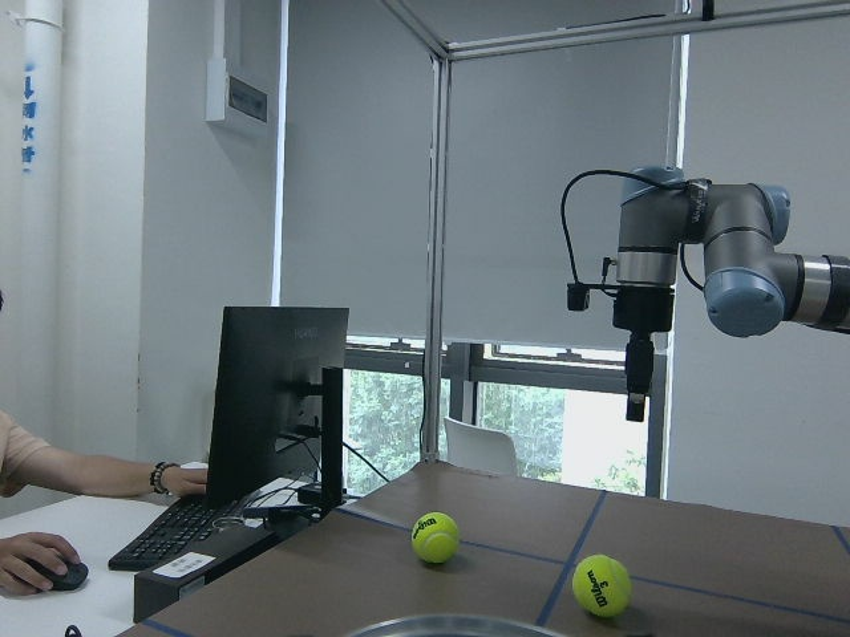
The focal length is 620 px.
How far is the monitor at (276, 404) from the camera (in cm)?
112.1
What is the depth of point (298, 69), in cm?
280.9
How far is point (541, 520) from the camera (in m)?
1.05
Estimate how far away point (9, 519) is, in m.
1.20
